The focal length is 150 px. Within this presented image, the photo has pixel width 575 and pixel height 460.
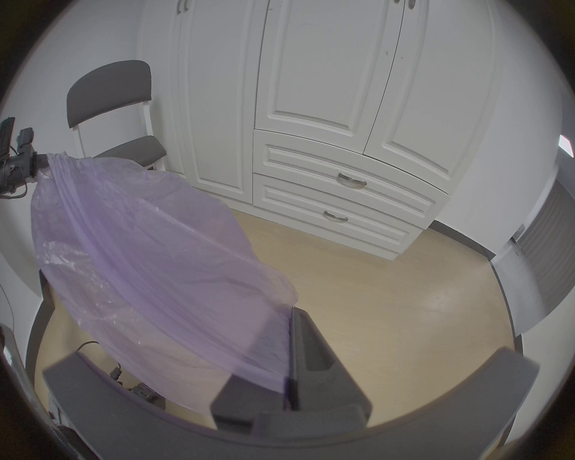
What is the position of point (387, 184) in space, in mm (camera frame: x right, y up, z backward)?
(362, 166, -495)

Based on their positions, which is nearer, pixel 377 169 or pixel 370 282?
pixel 377 169

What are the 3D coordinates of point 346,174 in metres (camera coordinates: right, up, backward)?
(0.215, 0.202, -0.523)

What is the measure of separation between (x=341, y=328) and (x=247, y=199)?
0.700 meters

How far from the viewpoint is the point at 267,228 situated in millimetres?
787

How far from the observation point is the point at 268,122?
481 millimetres

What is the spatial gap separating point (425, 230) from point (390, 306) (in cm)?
89.6

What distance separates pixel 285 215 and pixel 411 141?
59.4 cm

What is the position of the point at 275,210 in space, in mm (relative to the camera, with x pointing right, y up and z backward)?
(-59, 98, -753)

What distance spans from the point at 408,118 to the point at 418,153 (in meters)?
0.119

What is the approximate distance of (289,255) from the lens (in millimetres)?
687

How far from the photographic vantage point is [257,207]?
78.0 cm

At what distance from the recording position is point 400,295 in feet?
1.963

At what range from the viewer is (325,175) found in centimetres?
55.4

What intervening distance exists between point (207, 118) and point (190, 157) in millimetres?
248

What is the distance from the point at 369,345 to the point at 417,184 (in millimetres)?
608

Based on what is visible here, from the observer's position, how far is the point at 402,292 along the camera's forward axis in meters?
0.612

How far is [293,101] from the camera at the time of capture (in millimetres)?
415

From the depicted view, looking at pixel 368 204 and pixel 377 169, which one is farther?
pixel 368 204

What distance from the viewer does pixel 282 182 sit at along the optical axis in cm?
63.6
